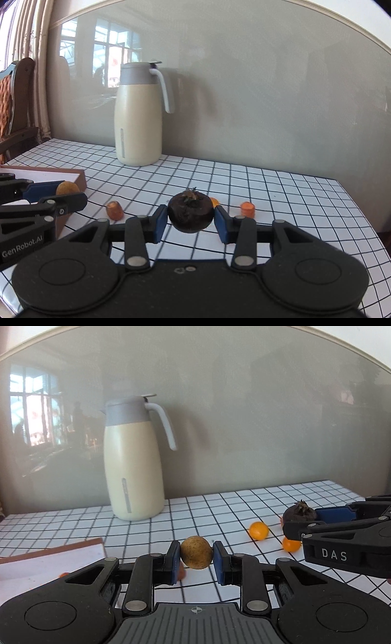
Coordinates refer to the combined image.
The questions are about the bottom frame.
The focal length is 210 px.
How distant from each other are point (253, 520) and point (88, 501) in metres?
0.465

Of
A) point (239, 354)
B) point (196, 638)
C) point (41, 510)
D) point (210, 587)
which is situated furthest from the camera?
point (41, 510)

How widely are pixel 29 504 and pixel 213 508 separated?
1.966ft

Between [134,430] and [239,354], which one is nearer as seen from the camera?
[134,430]

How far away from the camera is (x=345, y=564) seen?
9.4 cm

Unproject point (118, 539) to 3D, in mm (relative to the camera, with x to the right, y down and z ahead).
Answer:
(-154, 109, 383)

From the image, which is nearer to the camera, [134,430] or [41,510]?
[134,430]

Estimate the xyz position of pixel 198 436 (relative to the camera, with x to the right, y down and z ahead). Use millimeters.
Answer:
(7, -133, 557)

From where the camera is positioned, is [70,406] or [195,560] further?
[70,406]

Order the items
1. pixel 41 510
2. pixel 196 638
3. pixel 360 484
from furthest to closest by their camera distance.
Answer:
pixel 360 484, pixel 41 510, pixel 196 638

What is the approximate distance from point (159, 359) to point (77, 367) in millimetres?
234

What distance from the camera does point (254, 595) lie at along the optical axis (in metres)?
0.064

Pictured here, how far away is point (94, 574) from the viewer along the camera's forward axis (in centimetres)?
8.0

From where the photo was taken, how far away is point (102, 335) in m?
0.422

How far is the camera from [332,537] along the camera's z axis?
0.115 m

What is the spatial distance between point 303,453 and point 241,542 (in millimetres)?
436

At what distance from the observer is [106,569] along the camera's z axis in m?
0.081

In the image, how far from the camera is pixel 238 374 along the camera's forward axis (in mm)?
519

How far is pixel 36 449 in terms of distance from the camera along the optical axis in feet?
1.593

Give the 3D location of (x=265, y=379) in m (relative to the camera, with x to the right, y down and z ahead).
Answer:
(0.207, -0.315, 0.533)

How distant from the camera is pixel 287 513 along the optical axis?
0.661ft

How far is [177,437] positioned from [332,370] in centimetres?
62.4

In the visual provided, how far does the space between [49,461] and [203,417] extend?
472 millimetres
